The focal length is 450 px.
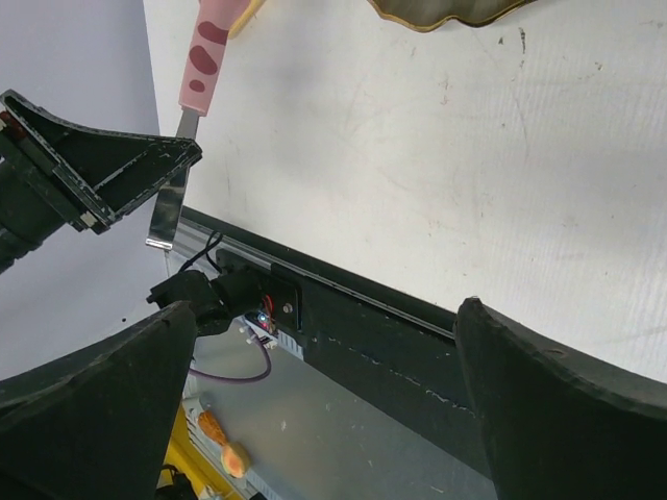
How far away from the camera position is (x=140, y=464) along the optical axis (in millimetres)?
105

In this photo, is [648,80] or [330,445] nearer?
[648,80]

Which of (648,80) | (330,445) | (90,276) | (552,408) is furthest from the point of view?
(90,276)

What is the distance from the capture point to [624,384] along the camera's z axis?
77 millimetres

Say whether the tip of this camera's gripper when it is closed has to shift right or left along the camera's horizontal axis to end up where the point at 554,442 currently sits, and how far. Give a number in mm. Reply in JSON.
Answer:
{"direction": "right", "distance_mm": 45}

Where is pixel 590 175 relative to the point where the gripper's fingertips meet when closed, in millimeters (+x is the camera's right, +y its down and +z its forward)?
(186, -72, 171)

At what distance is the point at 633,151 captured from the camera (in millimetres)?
299

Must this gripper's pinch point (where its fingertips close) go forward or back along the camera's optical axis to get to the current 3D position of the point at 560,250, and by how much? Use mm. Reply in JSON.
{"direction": "forward", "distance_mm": 200}

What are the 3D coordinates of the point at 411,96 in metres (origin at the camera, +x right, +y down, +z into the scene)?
(0.070, -0.139, 0.407)

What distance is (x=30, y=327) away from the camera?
77.8 centimetres

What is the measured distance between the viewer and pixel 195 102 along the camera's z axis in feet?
1.095

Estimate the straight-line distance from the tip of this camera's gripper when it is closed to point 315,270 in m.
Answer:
0.430

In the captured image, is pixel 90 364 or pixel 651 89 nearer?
pixel 90 364

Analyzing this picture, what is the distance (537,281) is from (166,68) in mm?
631

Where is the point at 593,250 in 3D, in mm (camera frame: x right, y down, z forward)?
(191, 0, 331)

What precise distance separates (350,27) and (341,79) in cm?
4.9

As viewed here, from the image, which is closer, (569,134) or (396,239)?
(569,134)

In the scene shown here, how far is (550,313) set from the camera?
1.201ft

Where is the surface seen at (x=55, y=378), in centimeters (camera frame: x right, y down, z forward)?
(-5.2, 2.4, 8.2)

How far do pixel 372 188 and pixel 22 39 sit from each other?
22.55 inches

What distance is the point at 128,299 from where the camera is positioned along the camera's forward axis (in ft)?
2.904

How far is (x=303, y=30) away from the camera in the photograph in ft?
1.568

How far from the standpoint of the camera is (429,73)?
38.8cm

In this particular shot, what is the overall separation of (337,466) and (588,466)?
63.9 centimetres

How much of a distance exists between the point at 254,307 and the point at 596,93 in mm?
501

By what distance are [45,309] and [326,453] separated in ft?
1.813

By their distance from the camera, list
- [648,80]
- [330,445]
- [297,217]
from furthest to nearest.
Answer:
[330,445] > [297,217] > [648,80]
